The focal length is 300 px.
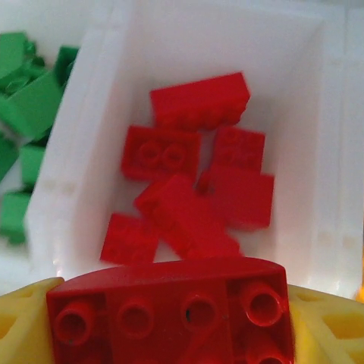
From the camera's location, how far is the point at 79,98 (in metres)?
0.140

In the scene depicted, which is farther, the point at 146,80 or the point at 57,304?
the point at 146,80

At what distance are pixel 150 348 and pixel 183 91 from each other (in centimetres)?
15.7

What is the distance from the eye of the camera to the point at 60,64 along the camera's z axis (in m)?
0.207

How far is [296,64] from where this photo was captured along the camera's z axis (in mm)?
190

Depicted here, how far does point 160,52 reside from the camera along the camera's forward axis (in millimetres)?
201

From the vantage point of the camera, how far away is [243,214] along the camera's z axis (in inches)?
6.85

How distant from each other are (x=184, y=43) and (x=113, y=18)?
0.051 metres

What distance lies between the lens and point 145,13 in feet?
0.559

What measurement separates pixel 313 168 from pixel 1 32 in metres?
0.223

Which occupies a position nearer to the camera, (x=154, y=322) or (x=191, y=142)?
(x=154, y=322)

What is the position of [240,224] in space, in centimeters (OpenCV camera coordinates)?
(3.3, 2.4, 17.4)

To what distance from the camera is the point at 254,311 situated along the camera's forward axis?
0.245 ft

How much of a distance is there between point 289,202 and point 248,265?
0.087 m

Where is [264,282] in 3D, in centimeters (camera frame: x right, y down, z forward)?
(2.1, 2.5, 7.6)

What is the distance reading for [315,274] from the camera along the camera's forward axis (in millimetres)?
124

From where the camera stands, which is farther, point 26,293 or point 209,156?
point 209,156
